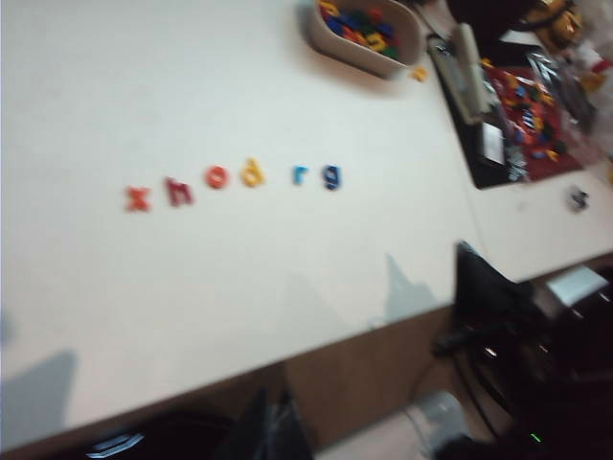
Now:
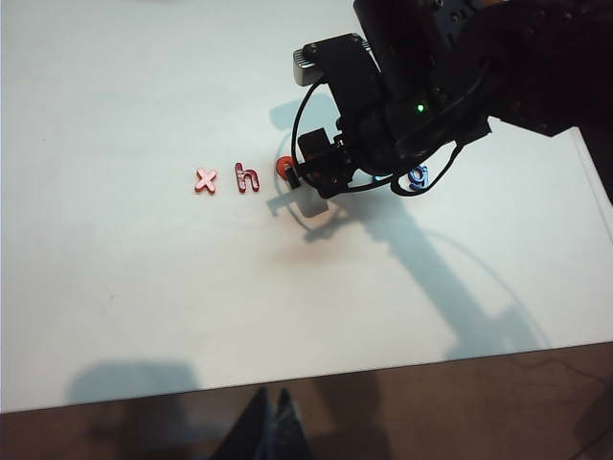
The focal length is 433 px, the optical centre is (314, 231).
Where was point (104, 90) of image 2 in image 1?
[8, 103]
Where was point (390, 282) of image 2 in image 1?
[316, 274]
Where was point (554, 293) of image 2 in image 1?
[436, 265]
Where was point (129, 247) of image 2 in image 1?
[71, 277]
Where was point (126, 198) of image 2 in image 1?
[57, 225]
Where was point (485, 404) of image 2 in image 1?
[365, 336]
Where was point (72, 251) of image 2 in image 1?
[9, 289]
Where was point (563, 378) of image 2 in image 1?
hidden
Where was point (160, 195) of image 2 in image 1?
[93, 218]
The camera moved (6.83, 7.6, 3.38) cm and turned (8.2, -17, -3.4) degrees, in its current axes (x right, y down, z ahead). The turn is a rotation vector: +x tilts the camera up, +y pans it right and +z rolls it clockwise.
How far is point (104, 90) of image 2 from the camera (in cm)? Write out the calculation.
In image 1: (8, 103)
Lens distortion: small
With the camera's turn undone = (8, 103) rotated by (-8.2, 17, 3.4) degrees = (182, 170)
Shift in y = 170 − 90 = 80 px
Pixels from centre = 170 − 231 = -61 px
Depth = (focal length × move down − pixels from centre × move ahead) ÷ shift = (433 × 7.6 − (-61) × 3.38) ÷ 80 = (3290.8 − (-206.18)) ÷ 80 = 3496.98 ÷ 80 = 43.7 cm
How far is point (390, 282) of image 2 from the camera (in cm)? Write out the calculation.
In image 1: (316, 274)
Lens distortion: small
With the camera's turn undone = (316, 274) rotated by (-8.2, 17, 3.4) degrees = (446, 346)
Shift in y = 346 − 282 = 64 px
Pixels from centre = 346 − 231 = 115 px
Depth = (focal length × move down − pixels from centre × move ahead) ÷ shift = (433 × 7.6 − 115 × 3.38) ÷ 64 = (3290.8 − 388.7) ÷ 64 = 2902.1 ÷ 64 = 45.3 cm
